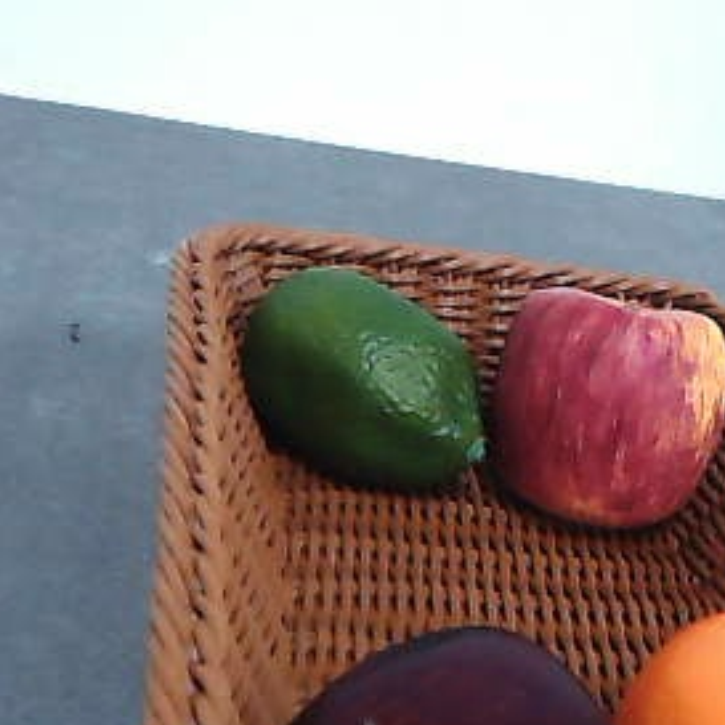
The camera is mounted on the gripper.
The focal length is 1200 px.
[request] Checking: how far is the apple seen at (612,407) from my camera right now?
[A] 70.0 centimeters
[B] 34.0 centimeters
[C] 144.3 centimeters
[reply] B
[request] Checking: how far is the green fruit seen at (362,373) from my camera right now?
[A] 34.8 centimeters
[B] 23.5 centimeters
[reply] A
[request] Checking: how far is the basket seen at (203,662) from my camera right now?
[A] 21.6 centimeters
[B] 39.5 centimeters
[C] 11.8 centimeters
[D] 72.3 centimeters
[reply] A
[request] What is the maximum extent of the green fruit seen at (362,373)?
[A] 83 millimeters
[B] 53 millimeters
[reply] A
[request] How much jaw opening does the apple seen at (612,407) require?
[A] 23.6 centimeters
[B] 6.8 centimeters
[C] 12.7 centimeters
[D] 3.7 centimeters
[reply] B
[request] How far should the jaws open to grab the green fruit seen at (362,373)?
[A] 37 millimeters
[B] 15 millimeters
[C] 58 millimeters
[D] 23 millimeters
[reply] C
